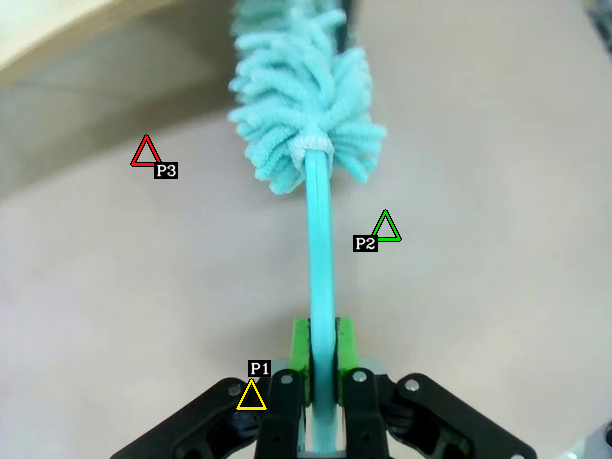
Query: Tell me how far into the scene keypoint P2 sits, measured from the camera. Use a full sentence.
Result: The distance from the camera to keypoint P2 is 10.2 inches.
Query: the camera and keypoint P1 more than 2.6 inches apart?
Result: yep
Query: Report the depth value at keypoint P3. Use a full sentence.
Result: Seen from the camera, keypoint P3 lies at a depth of 10.2 inches.
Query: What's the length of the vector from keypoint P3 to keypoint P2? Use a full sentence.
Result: The segment joining keypoint P3 and keypoint P2 has a length of 8.0 inches.
